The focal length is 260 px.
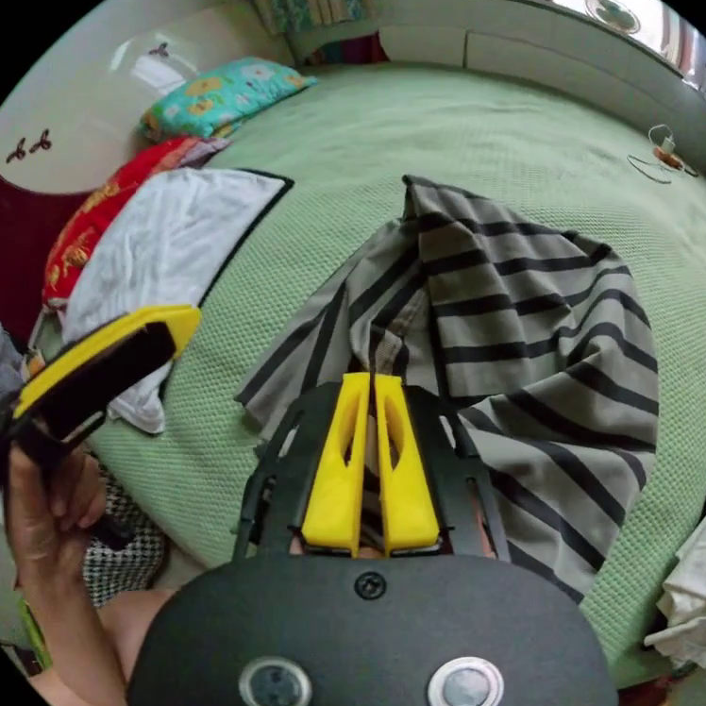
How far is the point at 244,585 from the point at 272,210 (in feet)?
1.146

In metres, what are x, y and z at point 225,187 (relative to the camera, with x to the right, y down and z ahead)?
(-0.169, -0.218, 0.292)

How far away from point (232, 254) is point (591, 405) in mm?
347

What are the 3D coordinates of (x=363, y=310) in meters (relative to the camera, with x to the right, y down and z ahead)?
(0.007, -0.029, 0.181)

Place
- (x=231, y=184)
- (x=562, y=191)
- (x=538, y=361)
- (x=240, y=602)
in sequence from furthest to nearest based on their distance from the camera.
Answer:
(x=231, y=184) > (x=562, y=191) > (x=538, y=361) > (x=240, y=602)

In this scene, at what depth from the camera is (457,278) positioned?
6.39 inches

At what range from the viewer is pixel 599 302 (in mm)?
119

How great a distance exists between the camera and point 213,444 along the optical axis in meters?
0.210

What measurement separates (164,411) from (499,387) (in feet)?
1.022

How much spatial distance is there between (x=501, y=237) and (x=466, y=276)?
0.050 m

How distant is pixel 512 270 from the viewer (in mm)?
164

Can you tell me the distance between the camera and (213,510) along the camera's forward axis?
18.8 cm

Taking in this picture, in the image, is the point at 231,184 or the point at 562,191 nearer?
the point at 562,191

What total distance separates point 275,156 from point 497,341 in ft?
1.538

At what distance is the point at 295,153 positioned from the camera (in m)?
0.369

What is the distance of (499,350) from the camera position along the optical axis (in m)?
0.150

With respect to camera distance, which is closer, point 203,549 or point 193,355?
point 203,549

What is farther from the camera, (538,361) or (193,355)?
(193,355)

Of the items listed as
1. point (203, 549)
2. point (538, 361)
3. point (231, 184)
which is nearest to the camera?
point (538, 361)

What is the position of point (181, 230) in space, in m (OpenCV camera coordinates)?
(-0.211, -0.153, 0.273)

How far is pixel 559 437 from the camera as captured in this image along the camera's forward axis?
0.118 meters

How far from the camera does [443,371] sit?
0.166m

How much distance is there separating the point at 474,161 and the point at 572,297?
241mm
